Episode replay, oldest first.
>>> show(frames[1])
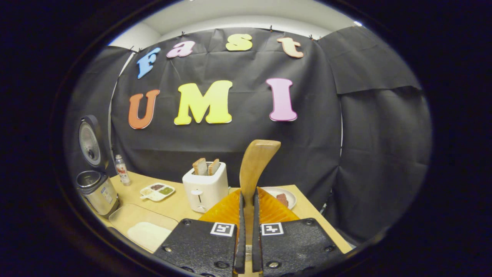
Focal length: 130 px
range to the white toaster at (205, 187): 0.346 meters
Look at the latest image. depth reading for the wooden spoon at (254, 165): 0.116 meters
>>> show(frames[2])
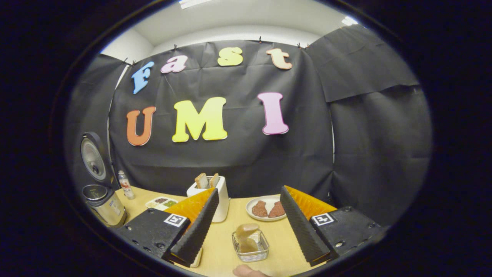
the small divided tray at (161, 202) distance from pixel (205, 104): 0.720 meters
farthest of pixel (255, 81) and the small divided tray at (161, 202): pixel (255, 81)
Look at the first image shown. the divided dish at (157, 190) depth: 0.443 meters
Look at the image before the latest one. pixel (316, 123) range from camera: 0.676 meters
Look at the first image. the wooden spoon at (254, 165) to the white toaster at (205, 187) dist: 0.303 meters
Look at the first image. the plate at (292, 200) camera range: 0.424 meters
